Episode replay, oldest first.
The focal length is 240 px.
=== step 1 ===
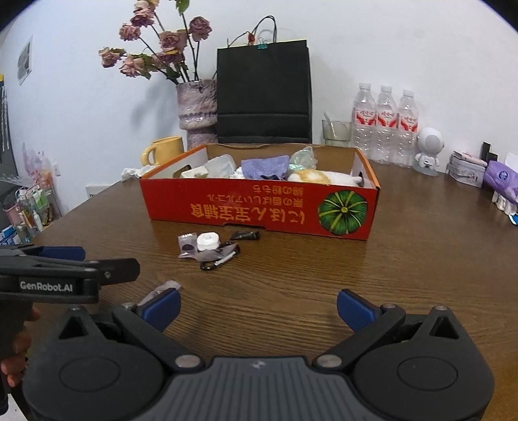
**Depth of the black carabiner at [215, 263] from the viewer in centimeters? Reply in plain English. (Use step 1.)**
Maybe 25.6 centimetres.

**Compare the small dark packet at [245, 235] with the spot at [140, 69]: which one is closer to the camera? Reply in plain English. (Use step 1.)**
The small dark packet at [245, 235] is nearer.

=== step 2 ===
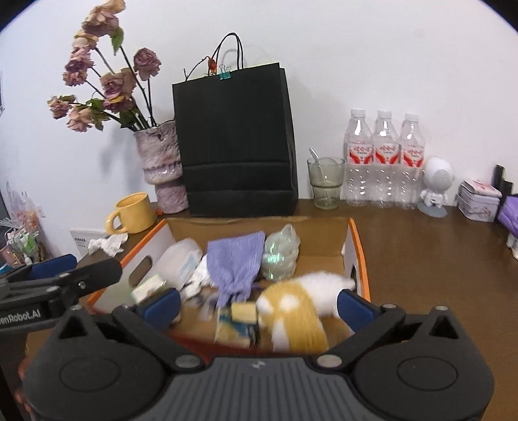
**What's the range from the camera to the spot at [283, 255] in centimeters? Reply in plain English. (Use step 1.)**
The camera is 27.1 centimetres from the spot at [283, 255].

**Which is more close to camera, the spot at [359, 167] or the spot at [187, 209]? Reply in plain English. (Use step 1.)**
I'd say the spot at [187, 209].

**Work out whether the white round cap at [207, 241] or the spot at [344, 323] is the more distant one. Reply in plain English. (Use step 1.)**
The white round cap at [207, 241], by depth.

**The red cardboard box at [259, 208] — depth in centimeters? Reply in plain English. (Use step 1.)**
Estimated at 29.8 centimetres.

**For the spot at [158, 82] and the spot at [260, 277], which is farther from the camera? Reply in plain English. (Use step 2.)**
It would be the spot at [158, 82].

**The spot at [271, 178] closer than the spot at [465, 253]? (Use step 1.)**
No.

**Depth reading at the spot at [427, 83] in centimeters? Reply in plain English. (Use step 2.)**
Roughly 37.2 centimetres.

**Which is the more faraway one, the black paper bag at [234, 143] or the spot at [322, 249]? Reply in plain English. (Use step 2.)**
The black paper bag at [234, 143] is deeper.

